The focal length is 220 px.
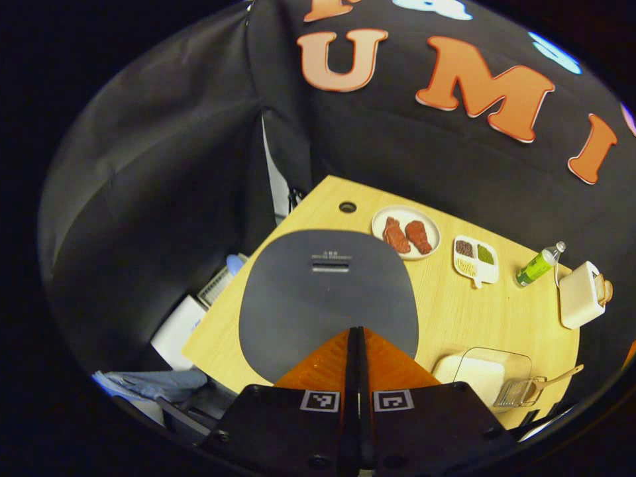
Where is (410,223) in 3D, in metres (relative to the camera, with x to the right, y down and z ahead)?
(0.284, -0.054, 0.608)

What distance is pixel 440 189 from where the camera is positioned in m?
0.624

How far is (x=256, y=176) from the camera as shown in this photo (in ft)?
3.593

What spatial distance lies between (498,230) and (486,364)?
1.859 ft

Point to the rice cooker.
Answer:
[328, 292]

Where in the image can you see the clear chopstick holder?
(513, 395)

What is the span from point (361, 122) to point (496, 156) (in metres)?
0.458

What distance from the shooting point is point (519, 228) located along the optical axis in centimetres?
50.7

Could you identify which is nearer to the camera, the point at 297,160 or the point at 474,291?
the point at 474,291

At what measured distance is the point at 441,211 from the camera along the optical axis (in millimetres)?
677

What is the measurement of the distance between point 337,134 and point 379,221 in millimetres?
421

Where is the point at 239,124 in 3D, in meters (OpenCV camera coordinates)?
(-0.359, -0.550, 0.747)

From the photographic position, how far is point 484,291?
0.415 metres

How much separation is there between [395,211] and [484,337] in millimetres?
510

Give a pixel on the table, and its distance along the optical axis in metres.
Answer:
(458, 318), 0.377 metres

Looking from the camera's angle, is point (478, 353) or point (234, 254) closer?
point (478, 353)

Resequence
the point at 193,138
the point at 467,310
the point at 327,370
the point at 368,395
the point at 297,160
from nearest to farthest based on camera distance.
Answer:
the point at 368,395, the point at 327,370, the point at 467,310, the point at 193,138, the point at 297,160

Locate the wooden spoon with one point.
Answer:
(553, 380)

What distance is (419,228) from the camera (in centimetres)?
58.7

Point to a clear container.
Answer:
[483,370]

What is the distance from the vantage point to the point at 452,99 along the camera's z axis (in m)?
0.365

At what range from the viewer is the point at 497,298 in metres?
0.390
